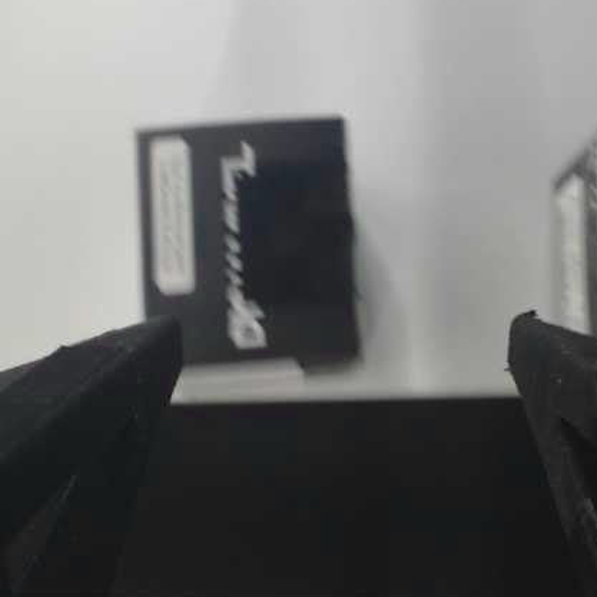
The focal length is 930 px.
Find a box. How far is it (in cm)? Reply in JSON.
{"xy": [244, 202], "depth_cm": 20.9}
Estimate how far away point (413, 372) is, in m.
0.26
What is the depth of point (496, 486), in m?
0.26
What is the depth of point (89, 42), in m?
0.27
